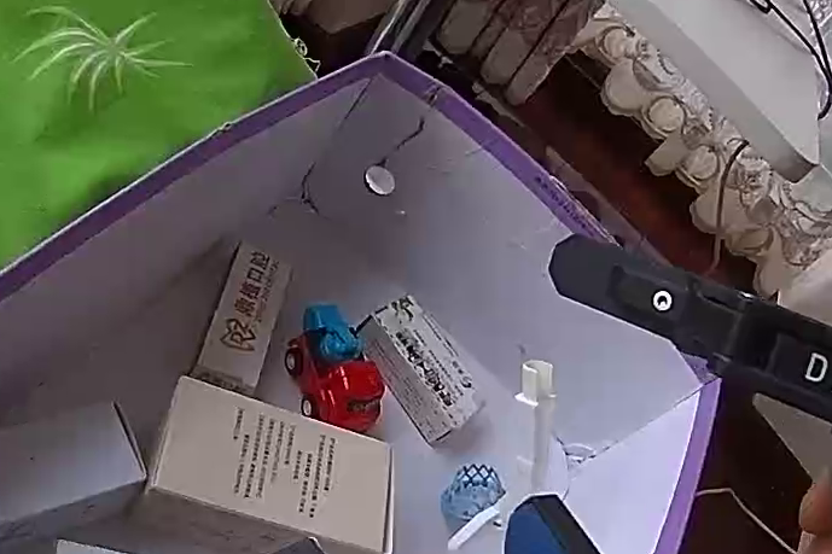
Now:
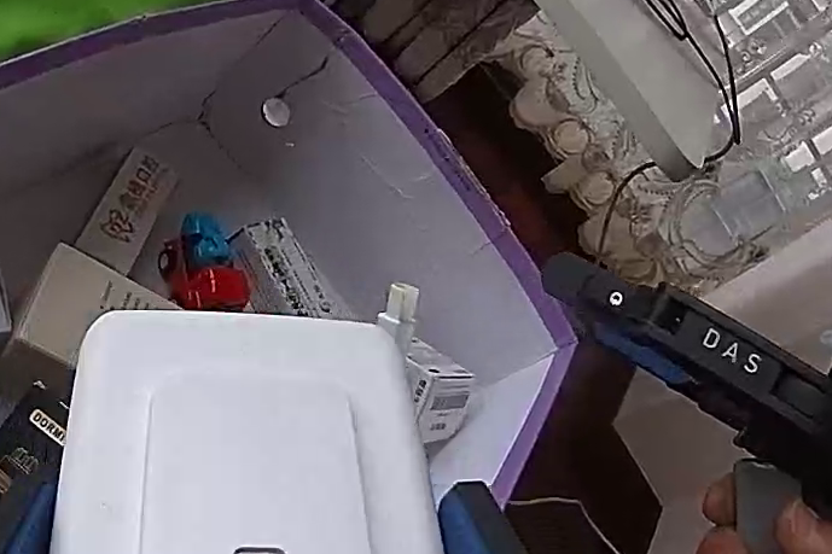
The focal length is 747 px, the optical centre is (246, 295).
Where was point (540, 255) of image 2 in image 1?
[661, 241]
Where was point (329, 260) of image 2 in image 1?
[462, 328]
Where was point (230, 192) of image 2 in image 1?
[348, 276]
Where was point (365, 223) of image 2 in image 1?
[490, 282]
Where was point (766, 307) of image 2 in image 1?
out of view
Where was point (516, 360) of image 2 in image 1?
[662, 401]
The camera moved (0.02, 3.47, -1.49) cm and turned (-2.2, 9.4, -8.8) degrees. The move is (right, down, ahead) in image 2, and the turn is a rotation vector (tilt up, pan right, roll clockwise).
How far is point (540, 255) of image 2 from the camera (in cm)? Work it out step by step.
In image 1: (661, 241)
Lens distortion: too large to triangulate
Estimated depth ≈ 156.8 cm
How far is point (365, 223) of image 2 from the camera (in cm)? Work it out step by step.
In image 1: (490, 282)
Lens distortion: too large to triangulate
Estimated depth ≈ 42.5 cm
